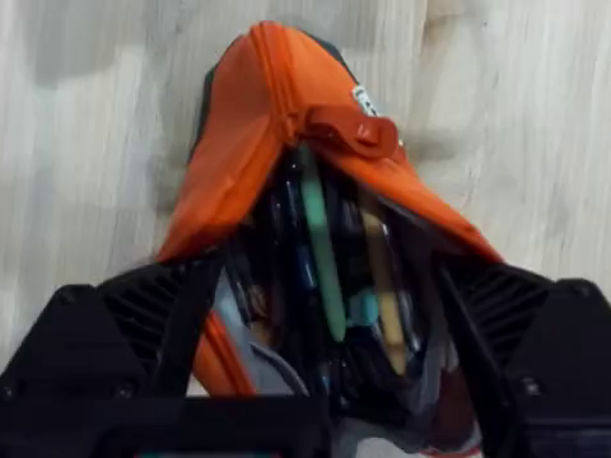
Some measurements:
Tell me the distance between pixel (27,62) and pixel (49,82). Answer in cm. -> 1.6 centimetres
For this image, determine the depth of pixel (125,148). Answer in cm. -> 26.5 centimetres
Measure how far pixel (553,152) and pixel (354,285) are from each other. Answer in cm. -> 16.8 centimetres
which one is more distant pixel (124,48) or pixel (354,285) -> pixel (124,48)
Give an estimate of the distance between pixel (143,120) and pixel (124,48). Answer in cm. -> 4.1 centimetres
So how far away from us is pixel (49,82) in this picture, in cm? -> 26.3 centimetres
